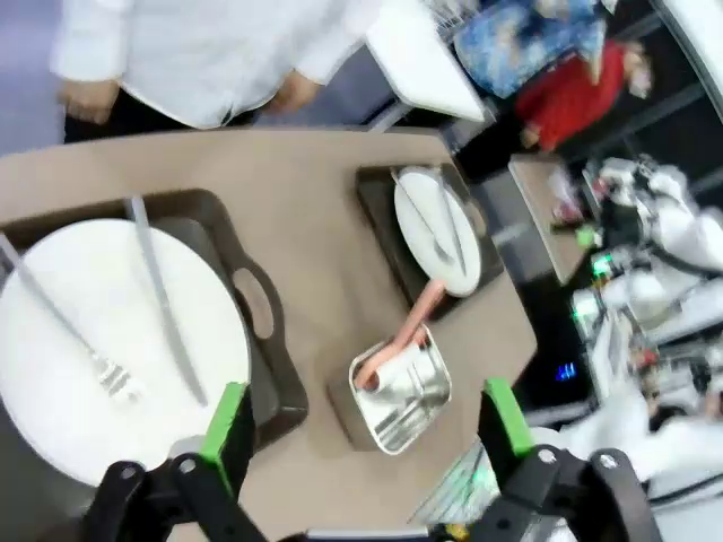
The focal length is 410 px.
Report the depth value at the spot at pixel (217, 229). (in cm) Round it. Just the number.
46

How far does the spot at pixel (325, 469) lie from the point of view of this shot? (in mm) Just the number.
452

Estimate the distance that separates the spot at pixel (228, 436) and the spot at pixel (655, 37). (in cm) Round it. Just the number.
384

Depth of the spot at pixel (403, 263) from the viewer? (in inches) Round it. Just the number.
27

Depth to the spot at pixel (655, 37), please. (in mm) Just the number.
2287

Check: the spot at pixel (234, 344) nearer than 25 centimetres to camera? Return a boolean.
false

